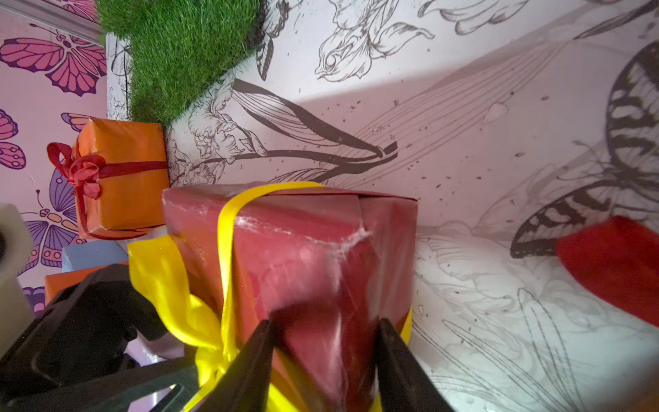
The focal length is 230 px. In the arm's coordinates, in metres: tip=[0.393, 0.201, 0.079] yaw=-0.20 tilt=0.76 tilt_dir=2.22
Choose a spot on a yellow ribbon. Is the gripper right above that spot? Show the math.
Yellow ribbon: pixel (159, 275)
Where the gripper would land: (324, 333)
Error right in the image ≈ -0.079 m
Error up in the image ≈ 0.016 m
Image right, in the arm's axes = (cos(yaw), sin(yaw)) = (cos(-0.20), sin(-0.20)) = (0.980, -0.199)
Image up, in the arm's axes = (-sin(yaw), cos(yaw)) = (0.199, 0.980)
Move = error right * image right + error up * image up = -0.079 * (0.980, -0.199) + 0.016 * (0.199, 0.980) = (-0.074, 0.031) m
Goal = tip + move = (0.393, 0.201) + (-0.074, 0.031) = (0.319, 0.232) m
Length of the move = sqrt((-0.074)^2 + 0.031^2) = 0.080 m
Lined up (within 0.02 m)? 0.080 >= 0.02, so no
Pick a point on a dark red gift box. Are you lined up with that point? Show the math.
Dark red gift box: pixel (323, 243)
Where the gripper would land: (324, 333)
Error right in the image ≈ 0.015 m
Error up in the image ≈ 0.039 m
Image right, in the arm's axes = (cos(yaw), sin(yaw)) = (cos(-0.20), sin(-0.20)) = (0.980, -0.199)
Image up, in the arm's axes = (-sin(yaw), cos(yaw)) = (0.199, 0.980)
Move = error right * image right + error up * image up = 0.015 * (0.980, -0.199) + 0.039 * (0.199, 0.980) = (0.022, 0.035) m
Goal = tip + move = (0.393, 0.201) + (0.022, 0.035) = (0.415, 0.236) m
Length of the move = sqrt(0.022^2 + 0.035^2) = 0.041 m
Lined up (within 0.02 m)? 0.041 >= 0.02, so no
